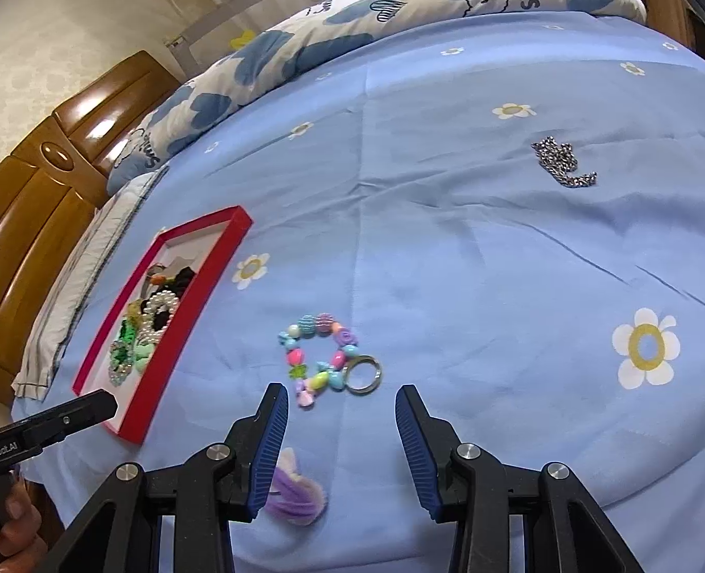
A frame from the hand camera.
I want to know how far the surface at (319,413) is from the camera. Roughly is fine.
Looks like 18 cm.

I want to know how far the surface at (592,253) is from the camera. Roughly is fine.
Looks like 16 cm.

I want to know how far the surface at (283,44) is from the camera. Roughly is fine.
Looks like 70 cm.

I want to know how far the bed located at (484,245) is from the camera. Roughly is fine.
Looks like 20 cm.

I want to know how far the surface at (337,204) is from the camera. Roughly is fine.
Looks like 30 cm.

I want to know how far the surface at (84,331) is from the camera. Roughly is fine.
Looks like 46 cm.

